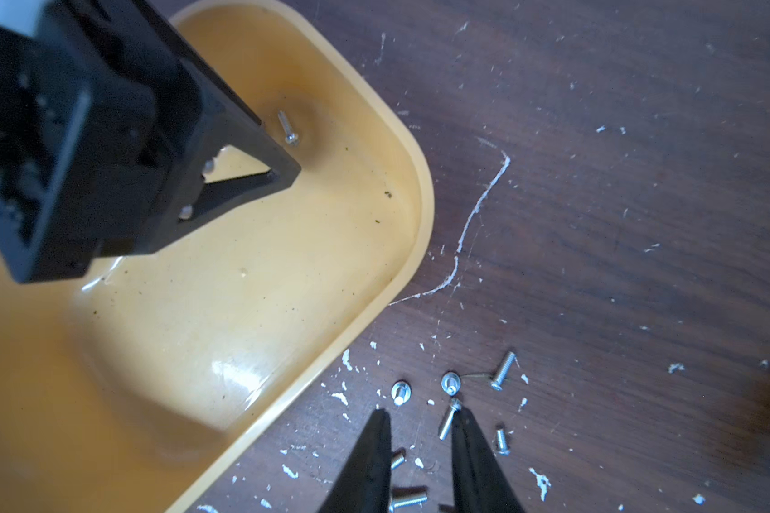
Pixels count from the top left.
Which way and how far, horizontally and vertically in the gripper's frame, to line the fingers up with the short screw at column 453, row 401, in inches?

Right 0.9 inches, then down 2.8 inches.

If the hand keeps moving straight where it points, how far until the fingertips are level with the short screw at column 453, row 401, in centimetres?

7.1 centimetres.

